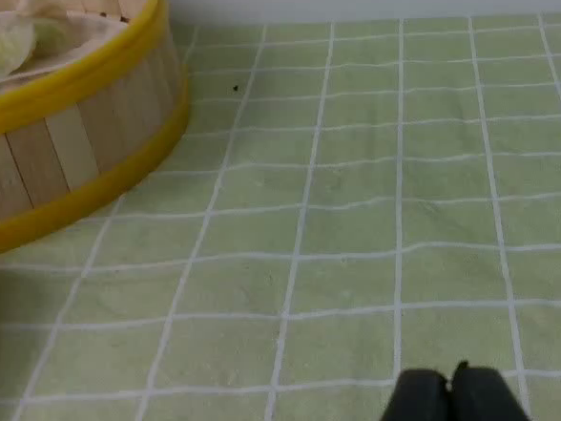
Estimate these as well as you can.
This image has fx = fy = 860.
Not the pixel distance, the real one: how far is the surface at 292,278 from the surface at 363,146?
~11.3 cm.

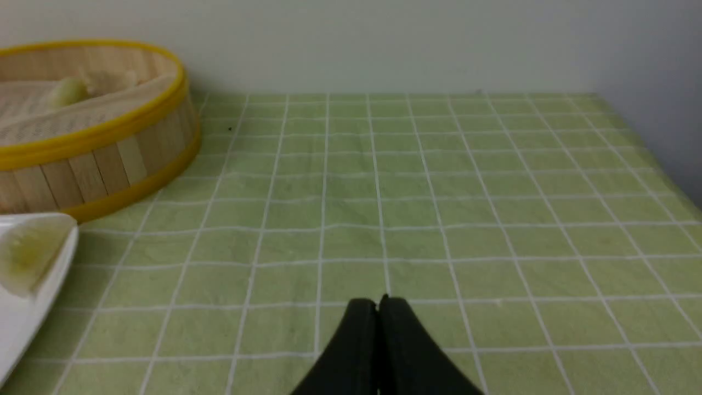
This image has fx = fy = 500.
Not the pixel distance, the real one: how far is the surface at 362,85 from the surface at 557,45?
~22.8 cm.

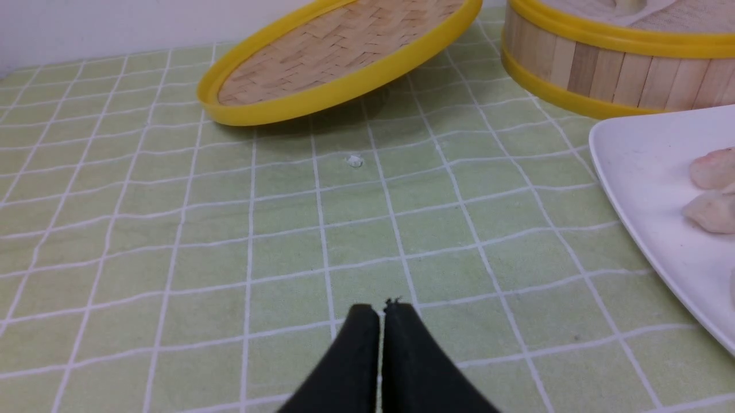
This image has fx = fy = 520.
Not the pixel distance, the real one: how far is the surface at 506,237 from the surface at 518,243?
~0.9 cm.

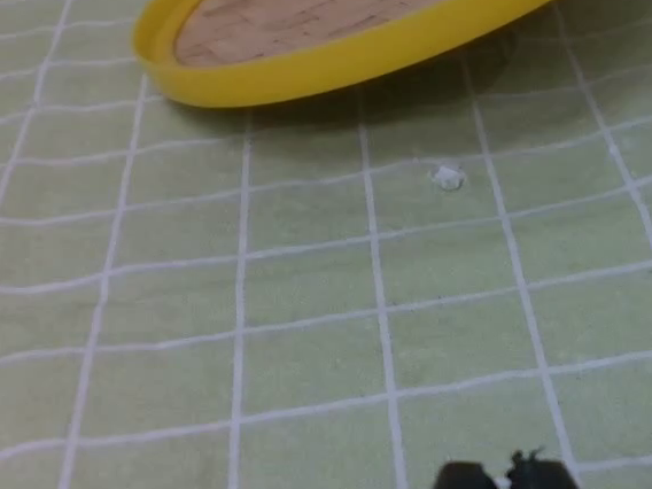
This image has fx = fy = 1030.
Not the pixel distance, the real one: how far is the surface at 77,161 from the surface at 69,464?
~16.4 cm.

